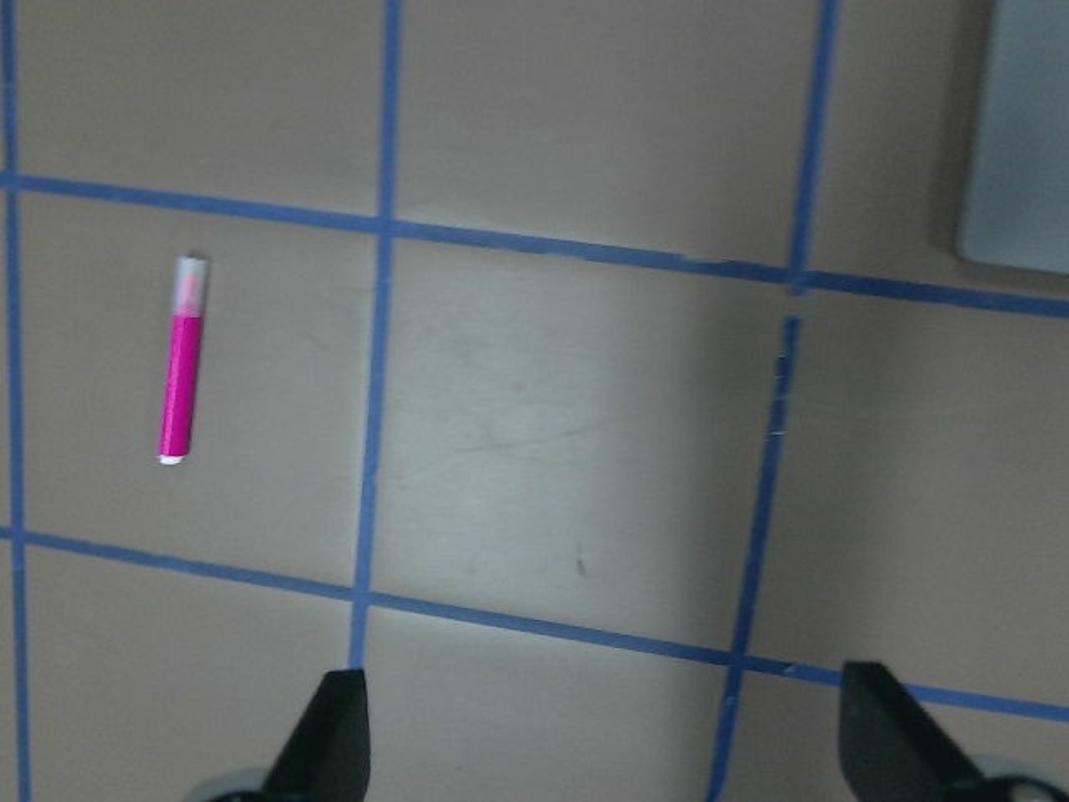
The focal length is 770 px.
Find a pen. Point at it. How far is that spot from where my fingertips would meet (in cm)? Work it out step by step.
Where the fingertips would meet: pixel (599, 682), depth ≈ 16.0 cm
Pen: pixel (191, 274), depth ≈ 47.7 cm
Ahead = object depth - fingertip depth = 47.7 - 16.0 = 31.7 cm
Right of the fingertips ≈ -22.7 cm
Down from the fingertips ≈ -13.7 cm
Distance = √(ahead² + right² + down²) = √(31.7² + (-22.7)² + (-13.7)²) = 41.3 cm
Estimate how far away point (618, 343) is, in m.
0.46
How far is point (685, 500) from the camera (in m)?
0.47
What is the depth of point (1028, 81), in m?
0.41
